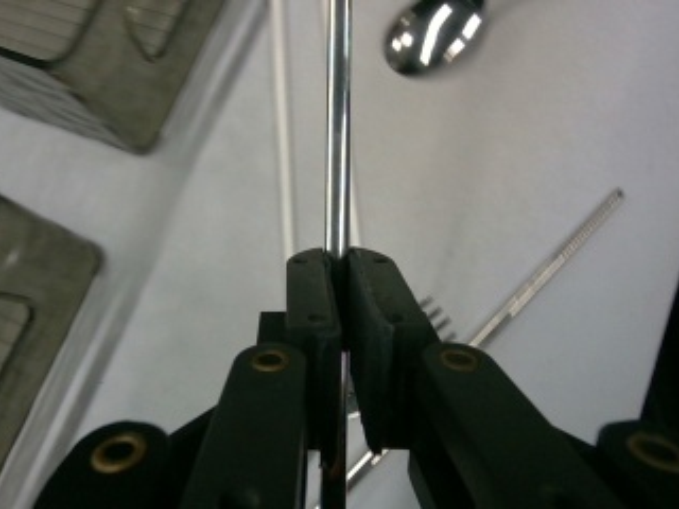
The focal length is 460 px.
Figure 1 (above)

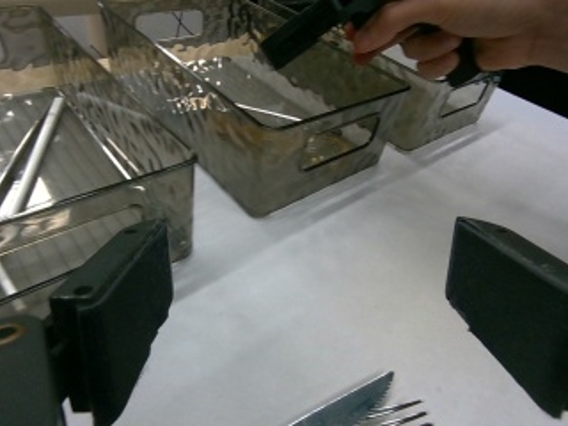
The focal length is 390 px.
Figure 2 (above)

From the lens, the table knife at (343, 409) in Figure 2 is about 18.9 cm away.
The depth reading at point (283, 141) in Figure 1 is 22.8 cm.
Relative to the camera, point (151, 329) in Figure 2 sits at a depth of 8.5 cm.
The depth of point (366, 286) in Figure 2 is 25.3 cm.
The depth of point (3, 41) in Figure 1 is 16.2 cm.
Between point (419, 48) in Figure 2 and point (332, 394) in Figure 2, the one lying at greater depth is point (419, 48) in Figure 2.
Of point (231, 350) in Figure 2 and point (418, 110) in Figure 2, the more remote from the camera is point (418, 110) in Figure 2.
